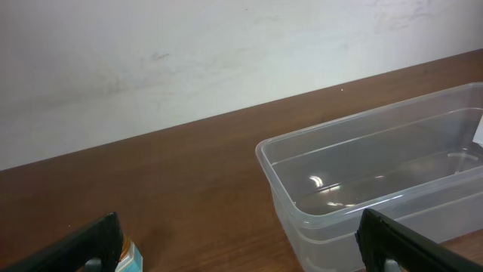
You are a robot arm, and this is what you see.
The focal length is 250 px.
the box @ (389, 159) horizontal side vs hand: Right.
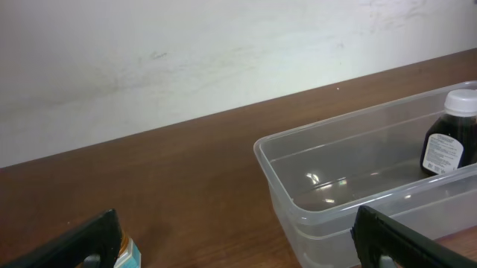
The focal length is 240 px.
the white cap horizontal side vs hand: Right.
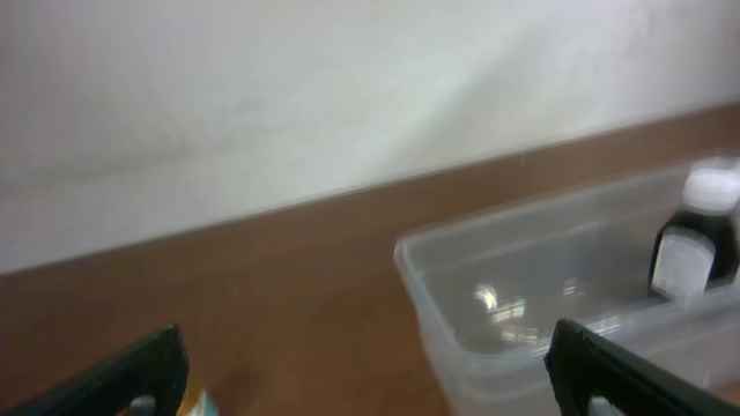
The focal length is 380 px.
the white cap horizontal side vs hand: Right.
